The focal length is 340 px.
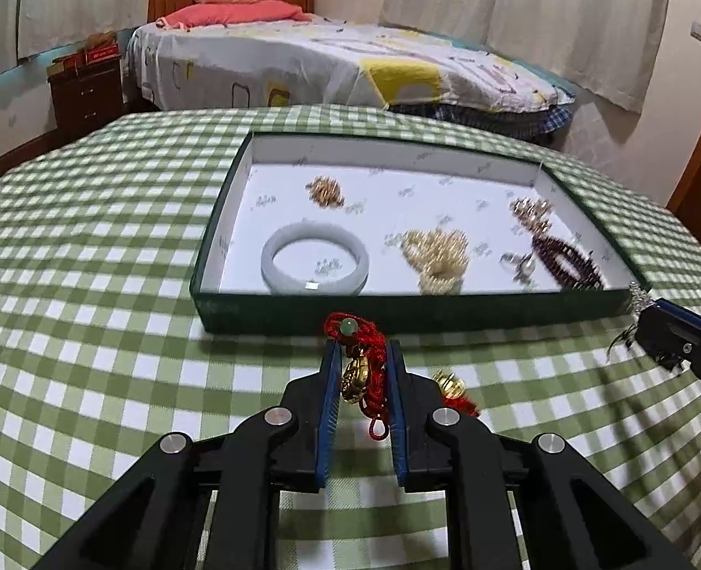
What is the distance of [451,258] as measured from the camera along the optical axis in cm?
22.4

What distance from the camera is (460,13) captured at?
1360 millimetres

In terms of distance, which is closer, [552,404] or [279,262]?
[552,404]

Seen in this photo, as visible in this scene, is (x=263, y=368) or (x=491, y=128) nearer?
(x=263, y=368)

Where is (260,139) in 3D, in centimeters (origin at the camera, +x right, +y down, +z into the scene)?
(-8.7, -13.8, 29.9)

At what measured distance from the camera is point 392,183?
1.025 feet

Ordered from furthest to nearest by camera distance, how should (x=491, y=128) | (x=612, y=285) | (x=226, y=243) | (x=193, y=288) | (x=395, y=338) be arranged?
(x=491, y=128), (x=612, y=285), (x=226, y=243), (x=395, y=338), (x=193, y=288)

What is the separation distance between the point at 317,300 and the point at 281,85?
0.651 metres

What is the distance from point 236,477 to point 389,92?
62.9 centimetres

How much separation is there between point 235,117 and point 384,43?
0.712 meters

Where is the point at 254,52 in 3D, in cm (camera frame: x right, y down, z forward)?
(-23.5, -54.9, 65.5)

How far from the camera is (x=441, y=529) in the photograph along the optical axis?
4.62 inches

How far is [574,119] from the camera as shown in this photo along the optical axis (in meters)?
1.318

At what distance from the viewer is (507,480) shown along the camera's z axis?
0.064 m

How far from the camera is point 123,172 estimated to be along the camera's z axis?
290 mm

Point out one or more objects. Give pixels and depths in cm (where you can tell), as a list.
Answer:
- red cord charm [363, 376]
- checked tablecloth [85, 297]: 17.7 cm

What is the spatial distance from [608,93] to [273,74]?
1.524 m

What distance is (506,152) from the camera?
0.487 meters
